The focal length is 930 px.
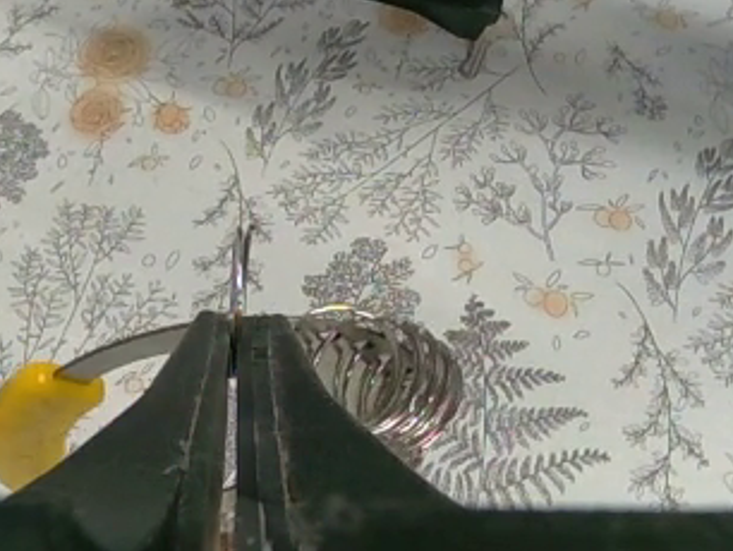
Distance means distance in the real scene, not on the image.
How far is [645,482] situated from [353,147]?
0.665 feet

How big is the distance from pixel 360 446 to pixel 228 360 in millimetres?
35

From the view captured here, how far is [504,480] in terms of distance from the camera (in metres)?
0.396

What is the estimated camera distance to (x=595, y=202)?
0.465 m

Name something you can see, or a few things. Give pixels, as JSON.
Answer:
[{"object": "yellow tag", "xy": [37, 420]}, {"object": "keyring", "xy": [370, 362]}]

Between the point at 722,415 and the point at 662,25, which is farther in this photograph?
the point at 662,25

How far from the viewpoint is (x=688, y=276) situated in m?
0.449

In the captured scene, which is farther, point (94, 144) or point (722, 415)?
point (94, 144)

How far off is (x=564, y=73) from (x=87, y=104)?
0.826 feet

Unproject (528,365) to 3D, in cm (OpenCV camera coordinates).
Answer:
(6.9, 3.9, 42.2)

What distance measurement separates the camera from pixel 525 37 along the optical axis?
512 mm

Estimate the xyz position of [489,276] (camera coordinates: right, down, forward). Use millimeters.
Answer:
(56, 0, 440)

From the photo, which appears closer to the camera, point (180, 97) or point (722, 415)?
point (722, 415)

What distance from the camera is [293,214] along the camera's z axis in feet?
1.467

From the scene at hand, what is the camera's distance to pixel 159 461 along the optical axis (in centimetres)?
8.5

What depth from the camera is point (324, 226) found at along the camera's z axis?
0.446m

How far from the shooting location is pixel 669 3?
0.531 m

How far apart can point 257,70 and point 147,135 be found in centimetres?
7.0
